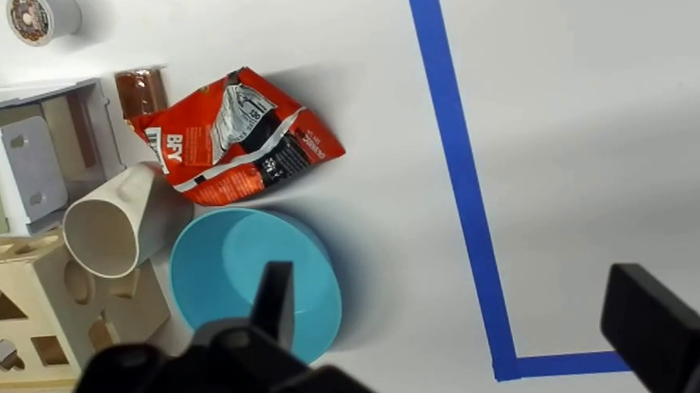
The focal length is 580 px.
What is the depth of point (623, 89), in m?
0.452
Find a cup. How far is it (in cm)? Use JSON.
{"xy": [123, 223], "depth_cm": 56.4}
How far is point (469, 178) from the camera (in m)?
0.516
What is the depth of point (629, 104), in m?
0.456
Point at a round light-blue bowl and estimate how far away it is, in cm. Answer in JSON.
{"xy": [235, 237], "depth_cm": 59.8}
